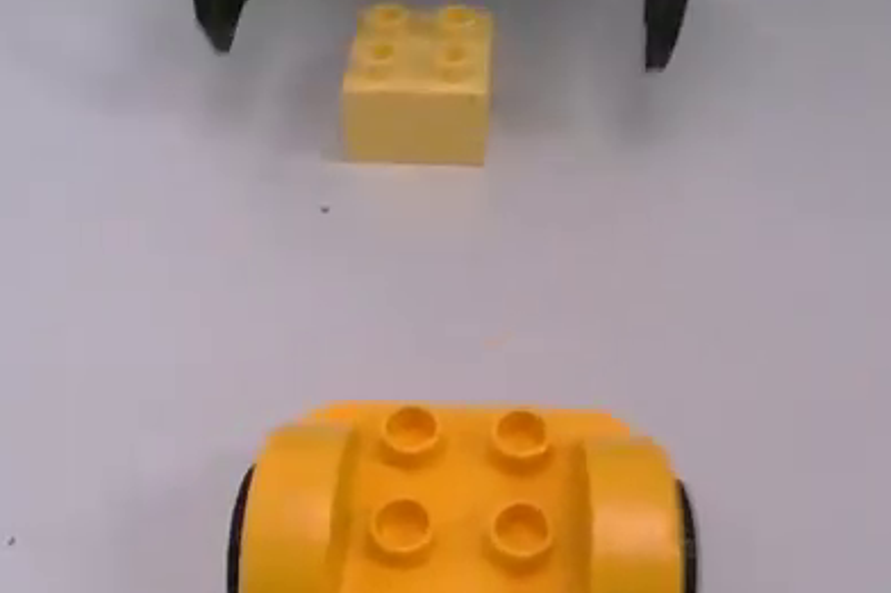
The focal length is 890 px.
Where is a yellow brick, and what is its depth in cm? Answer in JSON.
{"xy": [417, 80], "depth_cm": 19.5}
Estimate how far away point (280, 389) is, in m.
0.167
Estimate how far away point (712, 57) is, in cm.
24.0
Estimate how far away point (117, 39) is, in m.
0.242
